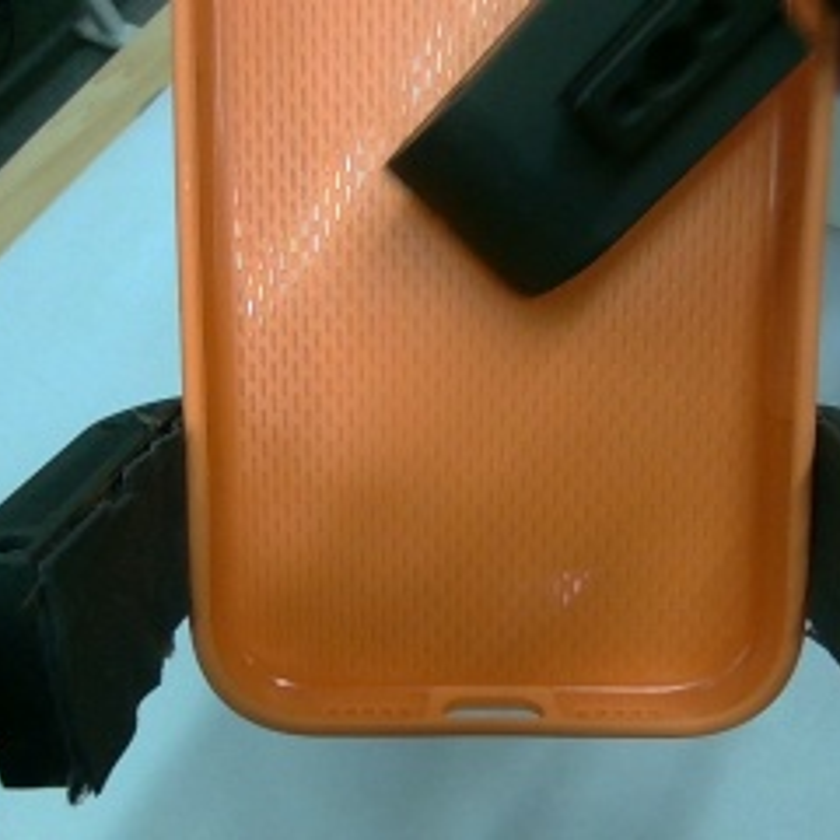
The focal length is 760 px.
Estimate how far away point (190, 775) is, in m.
0.222
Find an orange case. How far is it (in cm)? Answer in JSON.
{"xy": [498, 467], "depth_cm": 9.1}
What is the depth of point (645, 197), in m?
0.075
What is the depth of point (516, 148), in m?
0.072
